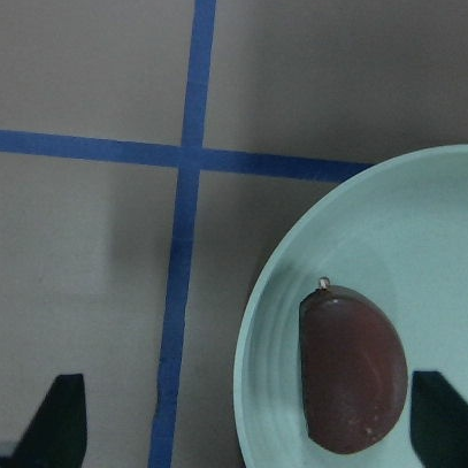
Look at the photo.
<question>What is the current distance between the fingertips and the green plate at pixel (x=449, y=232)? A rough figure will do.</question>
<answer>13cm</answer>
